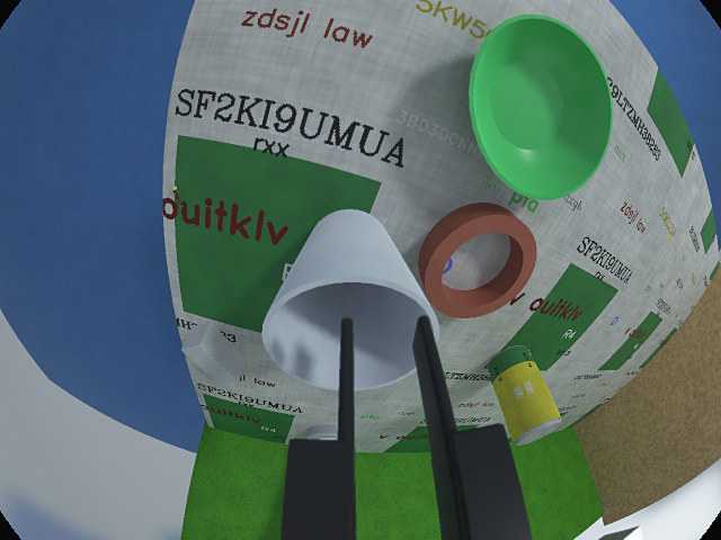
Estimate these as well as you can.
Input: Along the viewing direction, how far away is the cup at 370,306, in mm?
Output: 200
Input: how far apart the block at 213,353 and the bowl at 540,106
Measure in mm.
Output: 373
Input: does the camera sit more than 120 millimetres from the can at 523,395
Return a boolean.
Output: true
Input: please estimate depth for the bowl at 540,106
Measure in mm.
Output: 144
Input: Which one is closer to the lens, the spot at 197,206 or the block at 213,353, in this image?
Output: spot at 197,206
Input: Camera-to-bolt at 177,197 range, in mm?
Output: 176
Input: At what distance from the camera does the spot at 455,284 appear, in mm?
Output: 242
